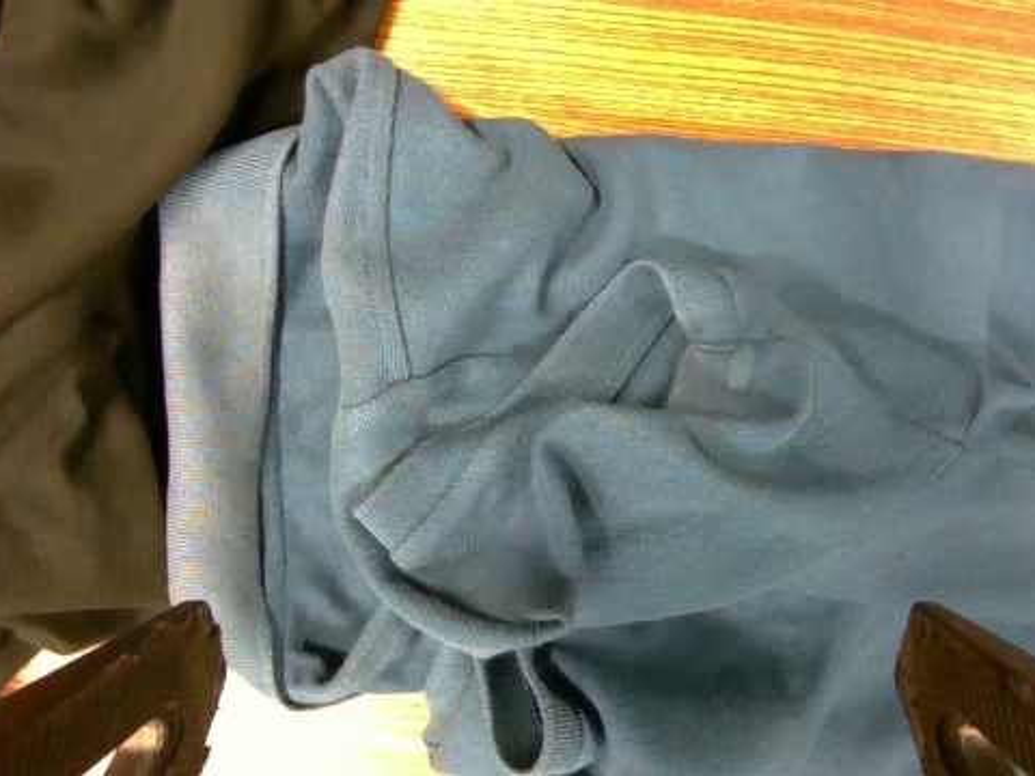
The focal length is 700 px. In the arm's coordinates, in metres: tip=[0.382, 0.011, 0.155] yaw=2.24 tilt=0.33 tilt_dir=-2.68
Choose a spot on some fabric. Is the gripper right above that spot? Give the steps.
Fabric: pixel (639, 402)
Going straight down, the gripper lands at: (535, 438)
Gap right in the picture ≈ 0.036 m
Gap up in the picture ≈ 0.010 m
Picture right, in the arm's axes = (cos(yaw), sin(yaw)) = (cos(2.24), sin(2.24)) = (-0.620, 0.784)
Picture up, in the arm's axes = (-sin(yaw), cos(yaw)) = (-0.784, -0.620)
Move = gap right × picture right + gap up × picture up = 0.036 × (-0.620, 0.784) + 0.010 × (-0.784, -0.620) = (-0.030, 0.022) m
Target = tip + move = (0.382, 0.011) + (-0.030, 0.022) = (0.352, 0.033) m
Length of the move = √((-0.030)² + 0.022²) = 0.037 m
Lined up (within 0.02 m)? 0.037 ≥ 0.02, so no
